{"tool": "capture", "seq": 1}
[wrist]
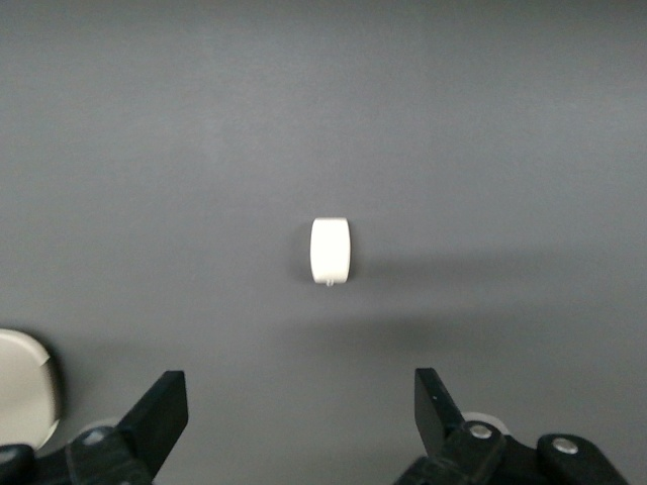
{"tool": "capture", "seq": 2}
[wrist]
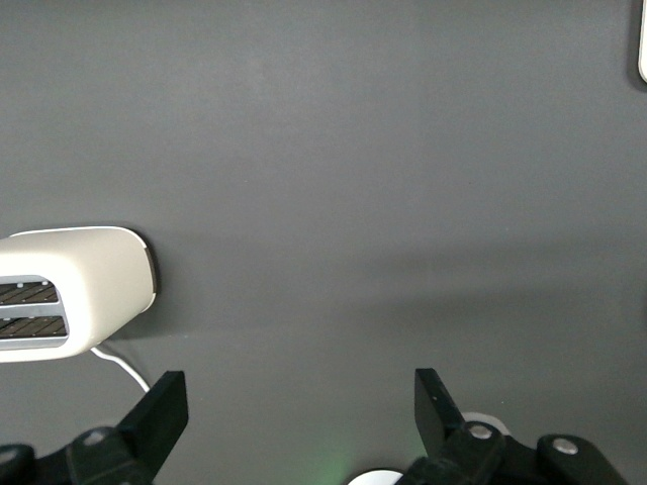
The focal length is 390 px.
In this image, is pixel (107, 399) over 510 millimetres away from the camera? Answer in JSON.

{"estimate": true}

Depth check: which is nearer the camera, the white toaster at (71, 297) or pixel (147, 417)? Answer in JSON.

{"estimate": "pixel (147, 417)"}

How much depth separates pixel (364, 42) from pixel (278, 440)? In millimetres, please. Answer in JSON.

{"estimate_mm": 156}

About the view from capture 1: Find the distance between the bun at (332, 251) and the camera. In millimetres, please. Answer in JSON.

{"estimate_mm": 378}

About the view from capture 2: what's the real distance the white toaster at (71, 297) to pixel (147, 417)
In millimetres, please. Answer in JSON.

{"estimate_mm": 391}

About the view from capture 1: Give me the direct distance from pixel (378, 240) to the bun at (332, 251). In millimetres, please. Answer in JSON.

{"estimate_mm": 55}

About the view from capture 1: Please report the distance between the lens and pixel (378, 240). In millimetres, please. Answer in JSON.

{"estimate_mm": 403}

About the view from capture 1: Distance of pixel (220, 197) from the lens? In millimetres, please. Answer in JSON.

{"estimate_mm": 395}

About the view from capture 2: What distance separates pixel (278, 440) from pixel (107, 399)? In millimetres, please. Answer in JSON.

{"estimate_mm": 295}

